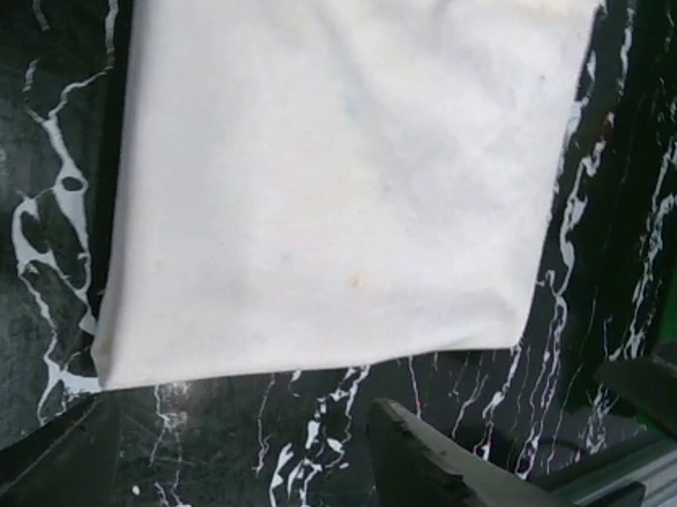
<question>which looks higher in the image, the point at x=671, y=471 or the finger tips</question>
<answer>the finger tips</answer>
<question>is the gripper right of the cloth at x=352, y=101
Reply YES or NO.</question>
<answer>NO</answer>
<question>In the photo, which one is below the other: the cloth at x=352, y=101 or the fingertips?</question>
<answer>the fingertips</answer>
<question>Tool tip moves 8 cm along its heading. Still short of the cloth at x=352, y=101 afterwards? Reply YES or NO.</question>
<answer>YES</answer>
